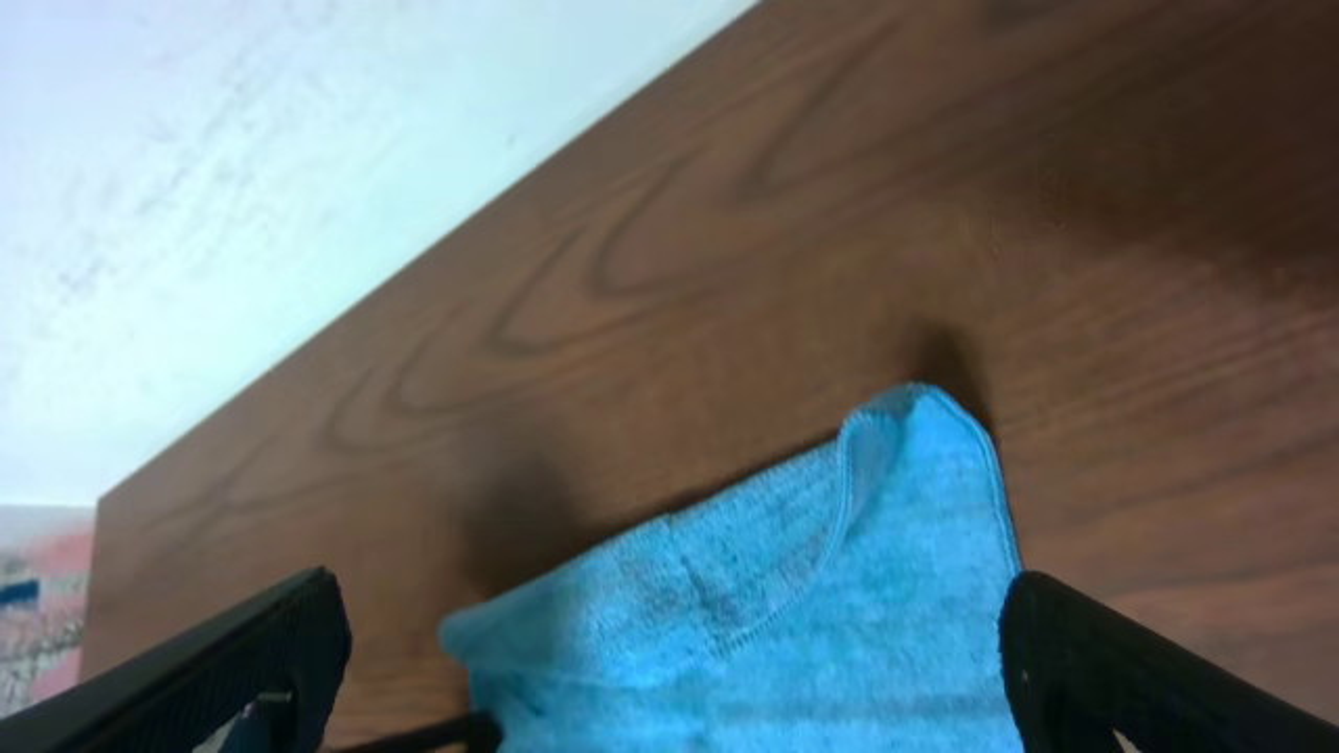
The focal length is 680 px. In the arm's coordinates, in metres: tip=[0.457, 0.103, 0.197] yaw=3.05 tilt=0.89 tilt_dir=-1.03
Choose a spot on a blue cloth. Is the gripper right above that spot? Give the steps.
Blue cloth: at (775, 624)
Going straight down, the gripper lands at: (982, 576)
Gap right in the picture ≈ -0.085 m
Gap up in the picture ≈ -0.022 m
Picture right, in the arm's axes = (cos(yaw), sin(yaw)) = (cos(3.05), sin(3.05)) = (-0.996, 0.091)
Picture up, in the arm's axes = (-sin(yaw), cos(yaw)) = (-0.091, -0.996)
Move = gap right × picture right + gap up × picture up = -0.085 × (-0.996, 0.091) + (-0.022) × (-0.091, -0.996) = (0.087, 0.014) m
Goal = tip + move = (0.457, 0.103) + (0.087, 0.014) = (0.544, 0.117) m
Length of the move = √(0.087² + 0.014²) = 0.088 m
Lined up (within 0.02 m)? 0.088 ≥ 0.02, so no
